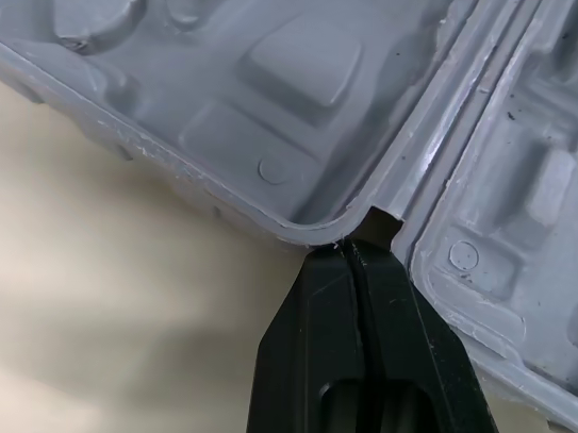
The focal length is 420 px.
Where along the depth axis is the point at (219, 100), counting from the camera, in cm? -> Around 11 cm
Estimate the distance from the camera to the point at (254, 171). In cm, please. -> Around 10 cm
The point at (204, 333) is how far from the camera, in cm? -> Around 9 cm
How far does the point at (141, 333) lie from the point of view of this shot, in cm? -> Around 9 cm
From the camera, how far is the point at (488, 101), in cm? -> Around 11 cm
How far does the camera sit from the point at (459, 129), in cm? -> Around 10 cm
Tell me the distance from the viewpoint to the point at (557, 29). In cm, please. -> Around 12 cm
Estimate, in the real 3D scene, the distance from the point at (254, 171) to the point at (557, 29). In cm, please. -> Around 10 cm
